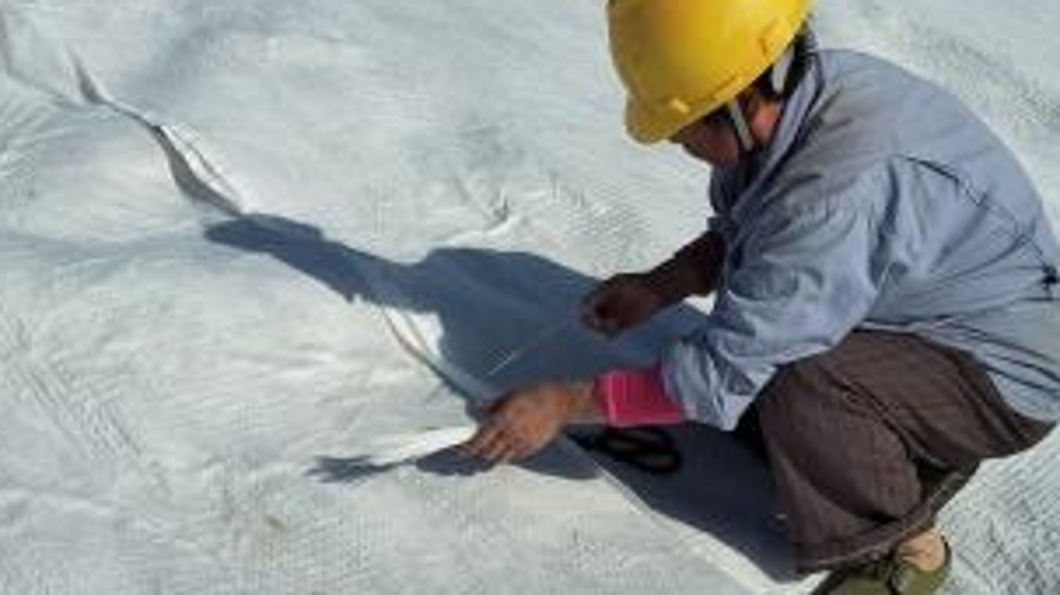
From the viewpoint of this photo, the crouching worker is 2.37 m away.
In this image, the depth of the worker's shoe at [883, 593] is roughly 2.48 m.
